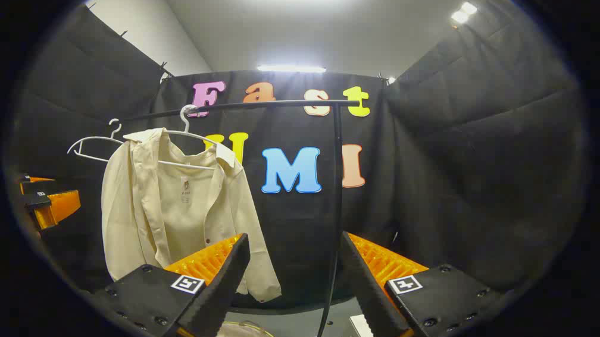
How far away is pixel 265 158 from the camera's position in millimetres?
1071

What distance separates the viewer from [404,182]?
935 millimetres

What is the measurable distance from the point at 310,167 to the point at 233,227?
64.0cm

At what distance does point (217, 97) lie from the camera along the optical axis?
114.3cm

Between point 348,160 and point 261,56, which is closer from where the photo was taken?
point 348,160

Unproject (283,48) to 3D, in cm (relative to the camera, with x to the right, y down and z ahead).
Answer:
(-24.2, -197.9, 224.9)

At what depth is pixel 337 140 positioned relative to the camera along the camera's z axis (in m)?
0.43

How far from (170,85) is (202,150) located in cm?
74.9

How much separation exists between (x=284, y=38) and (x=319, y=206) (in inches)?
98.00

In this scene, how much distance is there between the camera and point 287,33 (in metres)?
1.92

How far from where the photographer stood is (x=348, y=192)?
1066 millimetres

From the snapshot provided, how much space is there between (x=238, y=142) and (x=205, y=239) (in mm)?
742

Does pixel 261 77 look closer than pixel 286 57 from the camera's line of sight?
Yes

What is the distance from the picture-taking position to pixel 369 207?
1.06 m

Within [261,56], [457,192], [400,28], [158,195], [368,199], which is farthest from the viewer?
[261,56]

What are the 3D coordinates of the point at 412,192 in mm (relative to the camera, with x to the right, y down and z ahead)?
(582, 154, 861)

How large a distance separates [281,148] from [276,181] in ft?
0.71

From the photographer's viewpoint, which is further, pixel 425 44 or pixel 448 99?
pixel 425 44

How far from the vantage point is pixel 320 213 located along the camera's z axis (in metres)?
1.03

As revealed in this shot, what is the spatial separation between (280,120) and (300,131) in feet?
0.51

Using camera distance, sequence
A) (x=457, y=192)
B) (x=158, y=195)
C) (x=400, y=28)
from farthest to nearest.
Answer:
1. (x=400, y=28)
2. (x=457, y=192)
3. (x=158, y=195)

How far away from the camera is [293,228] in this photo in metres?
1.00

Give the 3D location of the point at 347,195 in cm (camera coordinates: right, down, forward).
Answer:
(27.5, 17.7, 106.3)
